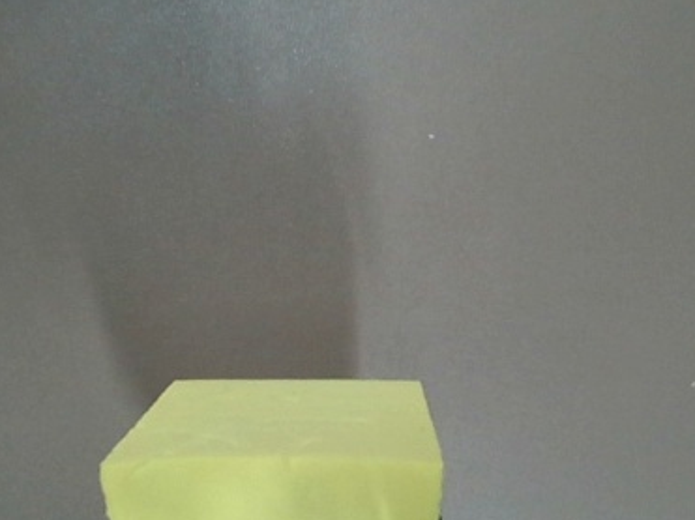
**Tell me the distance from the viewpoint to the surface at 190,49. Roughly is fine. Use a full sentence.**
The distance between the camera and the surface at 190,49 comes out to 22 cm.

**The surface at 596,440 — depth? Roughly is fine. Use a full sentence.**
From the lens, the surface at 596,440 is about 25 cm away.

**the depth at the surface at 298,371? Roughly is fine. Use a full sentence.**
Looking through the camera, the surface at 298,371 is about 23 cm away.

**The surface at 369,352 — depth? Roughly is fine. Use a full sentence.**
The surface at 369,352 has a depth from the camera of 24 cm.

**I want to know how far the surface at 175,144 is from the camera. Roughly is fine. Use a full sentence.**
The distance from the camera to the surface at 175,144 is 22 cm.

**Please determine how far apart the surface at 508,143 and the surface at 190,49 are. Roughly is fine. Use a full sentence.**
The segment joining the surface at 508,143 and the surface at 190,49 has a length of 10 cm.

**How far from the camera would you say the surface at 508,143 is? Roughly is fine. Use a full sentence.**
From the viewpoint of this photo, the surface at 508,143 is 23 cm away.

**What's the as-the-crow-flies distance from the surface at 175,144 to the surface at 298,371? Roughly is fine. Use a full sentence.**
In the real scene, the surface at 175,144 and the surface at 298,371 are separated by 8 cm, point to point.

